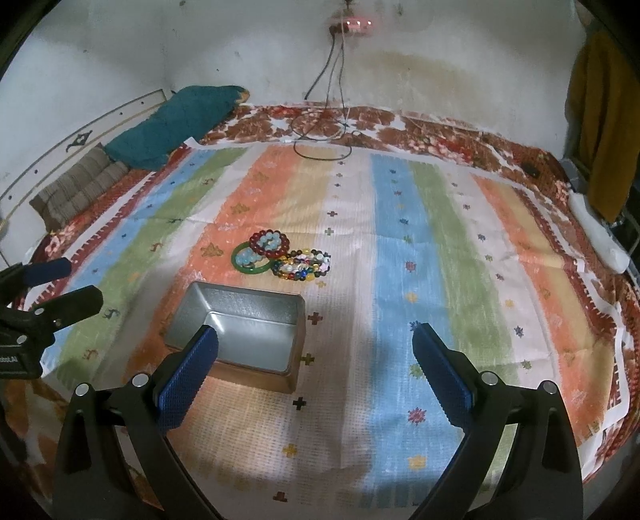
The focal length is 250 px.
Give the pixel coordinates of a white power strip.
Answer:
[596,236]

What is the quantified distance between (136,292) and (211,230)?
0.600ft

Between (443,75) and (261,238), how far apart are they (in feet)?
3.262

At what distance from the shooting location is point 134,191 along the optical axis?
1.840 ft

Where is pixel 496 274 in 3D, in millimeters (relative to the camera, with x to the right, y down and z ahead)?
(329, 23, 371)

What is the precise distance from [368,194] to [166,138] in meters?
0.741

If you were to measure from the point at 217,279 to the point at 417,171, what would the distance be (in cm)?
59.2

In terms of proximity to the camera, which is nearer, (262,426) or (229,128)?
(262,426)

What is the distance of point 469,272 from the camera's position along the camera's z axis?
37.4 cm

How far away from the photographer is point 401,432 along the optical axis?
0.210 m

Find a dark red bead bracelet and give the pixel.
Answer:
[269,242]

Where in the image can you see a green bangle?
[250, 259]

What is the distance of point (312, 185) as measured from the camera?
1.786ft

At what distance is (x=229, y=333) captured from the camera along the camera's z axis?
0.290 metres

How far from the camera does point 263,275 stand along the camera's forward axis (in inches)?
14.50

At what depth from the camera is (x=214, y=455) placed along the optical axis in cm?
17.8

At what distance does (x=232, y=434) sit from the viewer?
0.201m

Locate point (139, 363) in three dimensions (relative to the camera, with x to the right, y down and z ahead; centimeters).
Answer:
(-23.7, 13.4, 24.0)

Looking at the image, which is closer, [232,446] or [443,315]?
[232,446]

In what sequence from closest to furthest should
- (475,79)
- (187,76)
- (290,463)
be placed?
(290,463)
(475,79)
(187,76)
